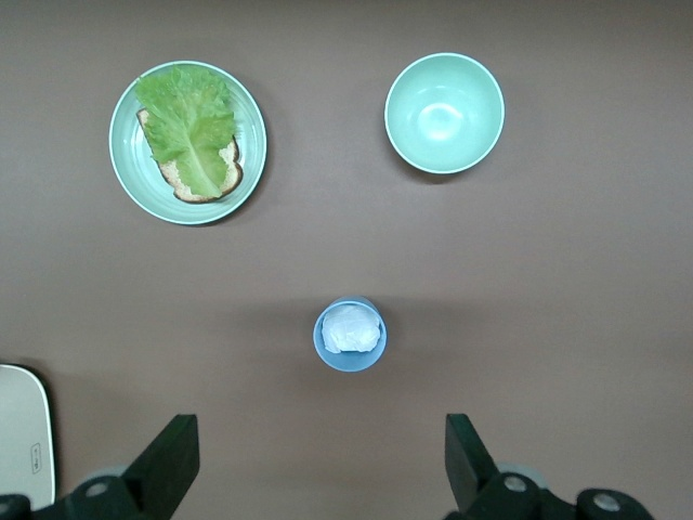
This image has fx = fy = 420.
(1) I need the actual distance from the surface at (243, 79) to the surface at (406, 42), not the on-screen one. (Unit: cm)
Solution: 21.0
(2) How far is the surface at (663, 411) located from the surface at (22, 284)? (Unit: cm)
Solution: 87.9
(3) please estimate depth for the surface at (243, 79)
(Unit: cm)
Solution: 53.1
